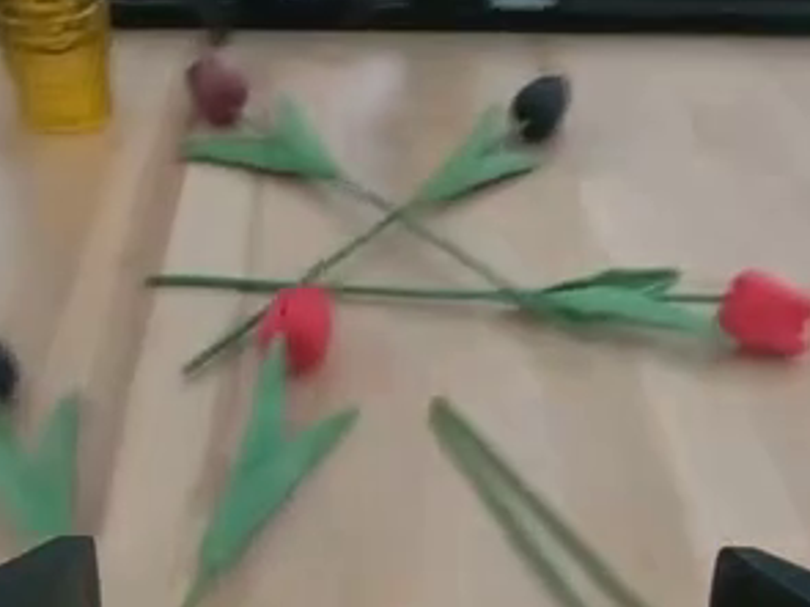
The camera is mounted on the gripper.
**With x growing to the right, is centre_x minus the green leaf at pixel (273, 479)'s x greater than zero?**
Yes.

**If this photo were rotated a quarter turn anticlockwise, which part would the green leaf end up in, bottom or top?**
Bottom.

